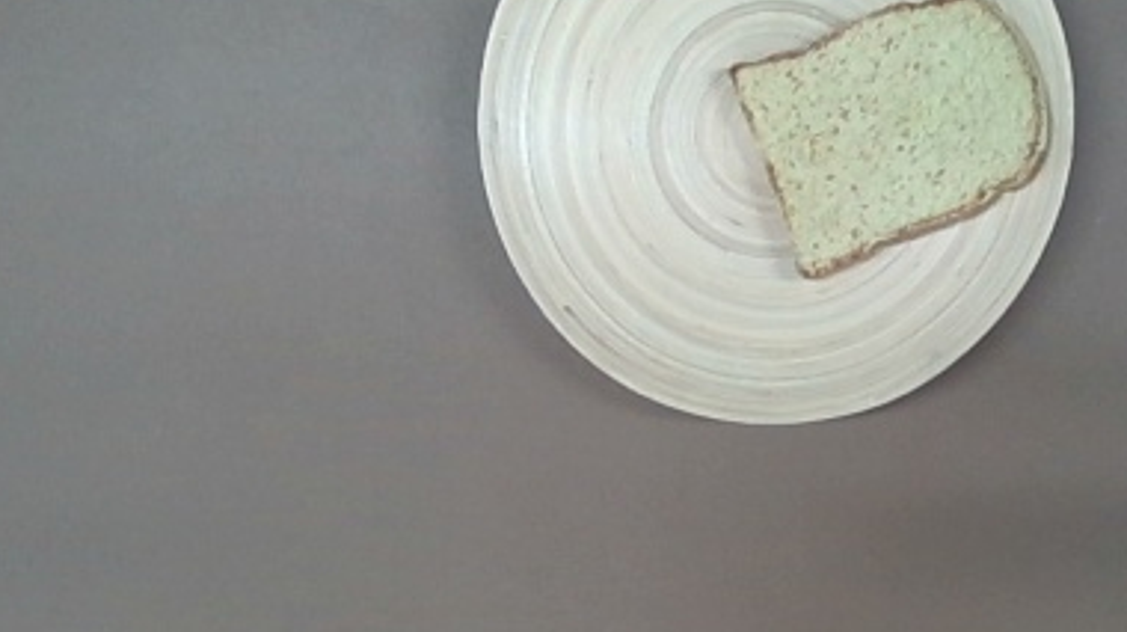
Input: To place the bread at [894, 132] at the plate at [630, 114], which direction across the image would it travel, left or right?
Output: left
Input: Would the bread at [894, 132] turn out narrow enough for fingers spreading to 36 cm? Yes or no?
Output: yes
